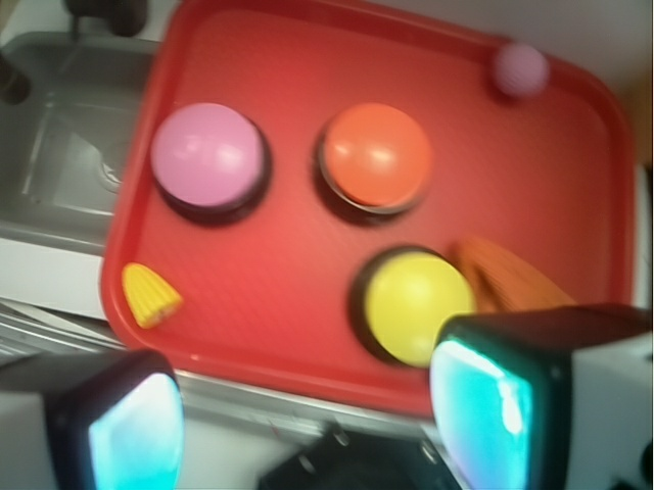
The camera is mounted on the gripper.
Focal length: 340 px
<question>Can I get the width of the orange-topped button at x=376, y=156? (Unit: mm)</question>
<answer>81 mm or so.</answer>
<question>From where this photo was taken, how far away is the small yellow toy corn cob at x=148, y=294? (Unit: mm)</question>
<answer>The depth is 220 mm.</answer>
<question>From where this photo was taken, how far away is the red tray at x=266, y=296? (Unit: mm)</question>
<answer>Roughly 247 mm from the viewpoint.</answer>
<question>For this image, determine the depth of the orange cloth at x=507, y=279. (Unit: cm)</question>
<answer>It's about 23.9 cm away.</answer>
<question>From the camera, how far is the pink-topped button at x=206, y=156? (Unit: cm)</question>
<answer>It's roughly 22.1 cm from the lens.</answer>
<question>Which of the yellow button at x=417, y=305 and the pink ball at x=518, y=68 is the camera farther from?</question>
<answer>That would be the pink ball.</answer>
